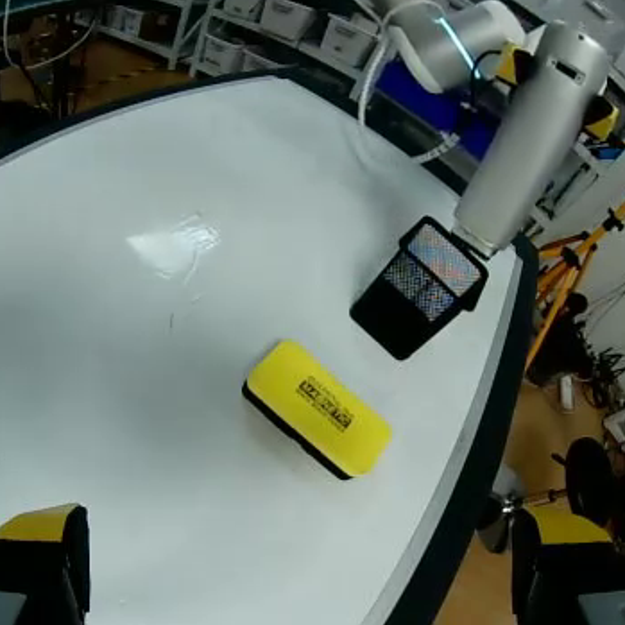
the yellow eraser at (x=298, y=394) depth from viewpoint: 26.6 cm
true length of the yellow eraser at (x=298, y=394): 10.9 cm
